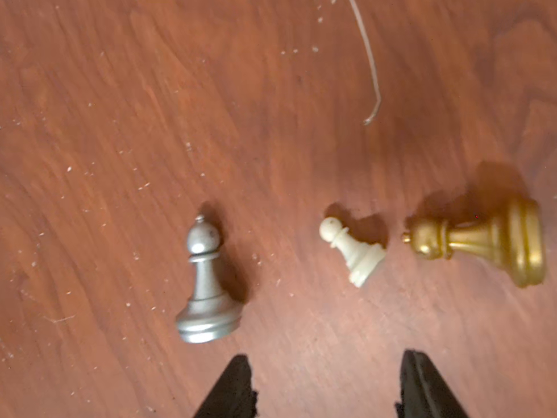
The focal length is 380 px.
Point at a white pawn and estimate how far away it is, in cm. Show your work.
Location: (364, 255)
Edge pixels: (320, 227), (373, 270)
Size in pixels = √((373 - 320)² + (270 - 227)²) = 68 px
Physical size ≈ 2.3 cm
Depth = focal length · physical size / size in pixels = 380 · 2.3 / 68 = 12.9 cm
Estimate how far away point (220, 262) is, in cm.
15.6
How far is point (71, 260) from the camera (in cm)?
17.7
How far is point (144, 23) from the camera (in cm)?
14.4
